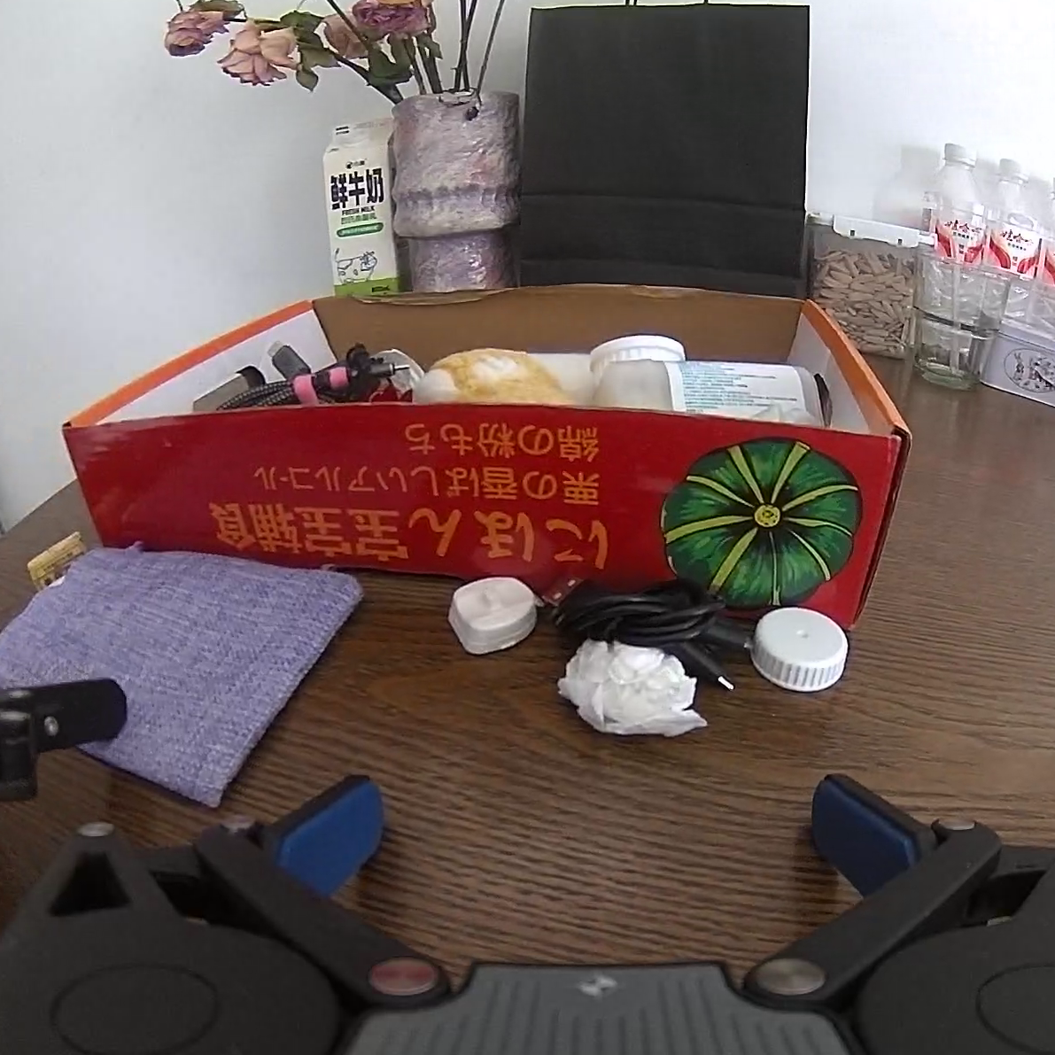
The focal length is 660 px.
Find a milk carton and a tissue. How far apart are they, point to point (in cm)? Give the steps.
Milk carton: pixel (355, 161), depth ~ 51.1 cm
Tissue: pixel (625, 689), depth ~ 16.7 cm
Difference across the image ~ 55.0 cm
Depth difference = 51.1 - 16.7 = 34.4 cm
Straight-line distance = sqrt(difference across the image**2 + depth difference**2) = sqrt(55.0**2 + 34.4**2) = 64.9 cm
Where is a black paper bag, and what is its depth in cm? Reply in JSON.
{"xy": [665, 121], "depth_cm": 43.7}
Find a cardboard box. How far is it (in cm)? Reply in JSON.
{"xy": [773, 513], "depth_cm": 18.4}
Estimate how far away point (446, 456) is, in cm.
18.8
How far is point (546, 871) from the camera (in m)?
0.14
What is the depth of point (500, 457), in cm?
18.6
